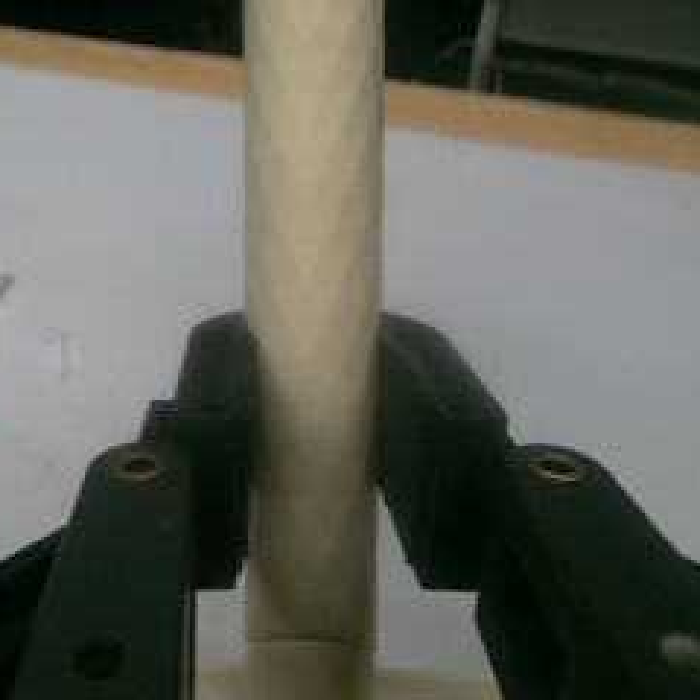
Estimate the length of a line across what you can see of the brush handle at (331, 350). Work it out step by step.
True span ≈ 1.7 cm
Endpoints: (258, 350), (374, 350)
Span in pixels = 374 − 258 = 116 px
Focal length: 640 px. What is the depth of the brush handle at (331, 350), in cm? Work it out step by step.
Depth = focal length × true span ÷ span in pixels = 640 × 1.7 ÷ 116 = 9.4 cm
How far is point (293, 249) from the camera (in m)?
0.09
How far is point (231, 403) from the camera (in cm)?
7.8
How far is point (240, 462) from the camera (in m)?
0.08
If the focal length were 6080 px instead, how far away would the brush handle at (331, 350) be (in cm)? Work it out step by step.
Depth = focal length × true span ÷ span in pixels = 6080 × 1.7 ÷ 116 = 89.1 cm
